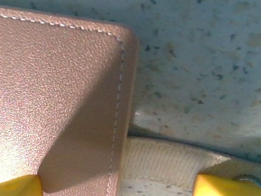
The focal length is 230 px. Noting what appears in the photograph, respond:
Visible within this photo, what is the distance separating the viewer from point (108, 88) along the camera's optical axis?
7.1 cm

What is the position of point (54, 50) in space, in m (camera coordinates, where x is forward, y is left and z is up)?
(0.069, 0.023, 0.014)

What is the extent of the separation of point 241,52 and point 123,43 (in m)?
0.035

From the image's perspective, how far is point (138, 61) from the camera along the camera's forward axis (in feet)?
0.251

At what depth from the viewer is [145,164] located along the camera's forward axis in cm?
9.3

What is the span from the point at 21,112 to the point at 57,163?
23 mm

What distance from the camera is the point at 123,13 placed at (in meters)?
0.071

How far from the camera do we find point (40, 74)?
2.86 inches

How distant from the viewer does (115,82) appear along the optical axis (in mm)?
70

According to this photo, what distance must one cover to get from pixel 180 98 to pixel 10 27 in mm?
59

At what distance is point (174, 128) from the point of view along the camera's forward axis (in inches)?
3.37

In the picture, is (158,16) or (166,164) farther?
(166,164)

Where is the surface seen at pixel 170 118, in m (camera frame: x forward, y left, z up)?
(0.084, -0.014, -0.007)

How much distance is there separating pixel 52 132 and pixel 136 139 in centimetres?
3.1

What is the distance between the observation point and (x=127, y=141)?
0.089 metres

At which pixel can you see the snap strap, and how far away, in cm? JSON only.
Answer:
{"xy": [184, 163], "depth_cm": 9.0}
